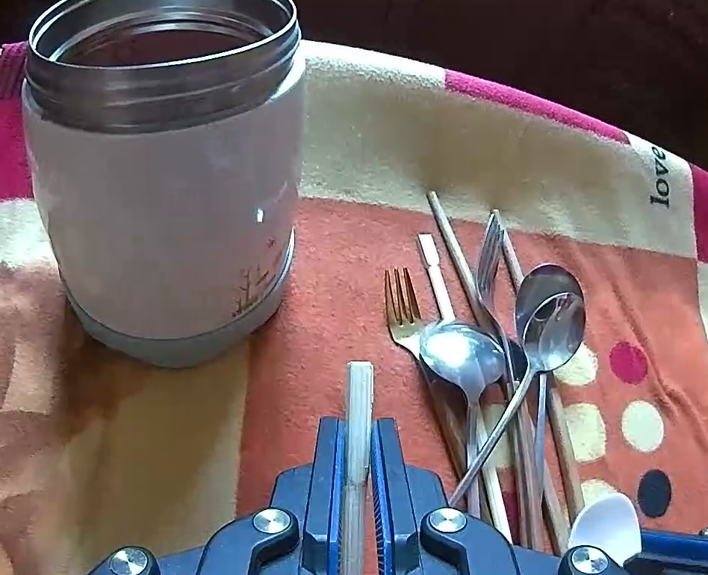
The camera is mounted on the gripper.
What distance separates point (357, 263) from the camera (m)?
The depth is 0.235 metres.
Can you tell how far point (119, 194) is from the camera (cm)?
Maybe 11.0 centimetres.
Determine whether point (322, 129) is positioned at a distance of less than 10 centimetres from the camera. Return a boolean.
false
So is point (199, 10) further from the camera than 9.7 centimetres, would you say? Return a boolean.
true
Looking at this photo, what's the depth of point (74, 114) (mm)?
Its depth is about 93 millimetres.
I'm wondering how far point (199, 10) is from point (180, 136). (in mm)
That's roughly 65 millimetres.
